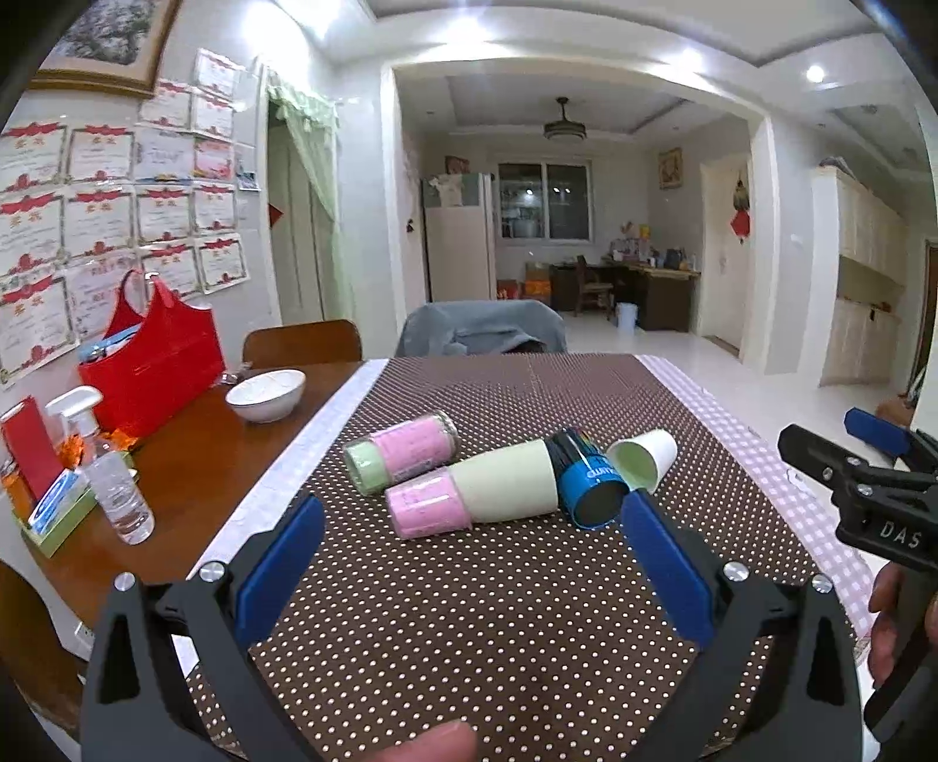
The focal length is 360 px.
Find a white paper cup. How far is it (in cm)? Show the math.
Pixel: (509, 482)
Edges: (461, 496), (553, 473)
Size in pixels = √((553 − 461)² + (496 − 473)²) = 95 px
Real size ≈ 8.9 cm
Depth = focal length × real size / size in pixels = 360 × 8.9 / 95 = 33.7 cm
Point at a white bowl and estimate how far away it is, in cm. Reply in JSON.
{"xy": [262, 403], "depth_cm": 55.5}
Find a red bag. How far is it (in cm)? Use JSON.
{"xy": [170, 361], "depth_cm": 63.0}
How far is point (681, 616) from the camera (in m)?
0.066
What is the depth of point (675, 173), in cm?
336.9
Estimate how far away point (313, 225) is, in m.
2.052
